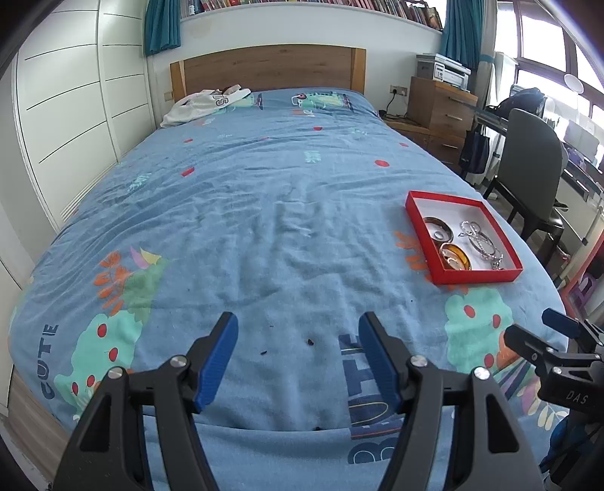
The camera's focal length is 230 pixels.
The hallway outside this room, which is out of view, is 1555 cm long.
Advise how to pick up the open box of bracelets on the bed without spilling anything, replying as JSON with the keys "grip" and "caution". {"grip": "Grasp a side wall of the box firmly, or support it from below", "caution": "Keep it level and move slowly so the loose jewellery does not slide out"}
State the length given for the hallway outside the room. The hallway is given as 1555 cm long.
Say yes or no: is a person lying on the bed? No, nobody is lying there.
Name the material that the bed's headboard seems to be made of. Wood, by the look of it.
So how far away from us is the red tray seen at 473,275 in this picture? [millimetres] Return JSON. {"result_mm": 284}
